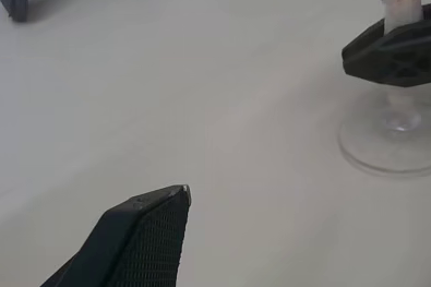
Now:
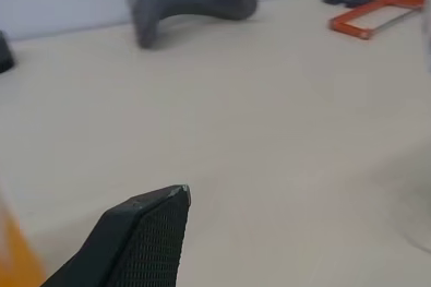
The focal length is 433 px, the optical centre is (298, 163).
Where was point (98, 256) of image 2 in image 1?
on the gripper
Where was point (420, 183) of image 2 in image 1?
[358, 99]
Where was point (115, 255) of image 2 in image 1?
on the gripper
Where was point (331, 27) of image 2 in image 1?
out of view
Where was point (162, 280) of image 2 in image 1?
on the gripper
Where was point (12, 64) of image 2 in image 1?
out of view
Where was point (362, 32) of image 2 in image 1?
out of view
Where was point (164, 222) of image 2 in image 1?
on the gripper
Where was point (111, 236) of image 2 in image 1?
on the gripper
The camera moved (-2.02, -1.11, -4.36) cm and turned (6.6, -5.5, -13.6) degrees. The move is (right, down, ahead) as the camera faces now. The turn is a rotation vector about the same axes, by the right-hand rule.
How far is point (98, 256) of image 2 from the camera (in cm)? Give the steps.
Same point in image 1: it moves with the camera, so can't triangulate
Depth by eye ≈ 6.7 cm
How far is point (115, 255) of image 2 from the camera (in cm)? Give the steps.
Same point in image 1: it moves with the camera, so can't triangulate
Depth by eye ≈ 6.7 cm
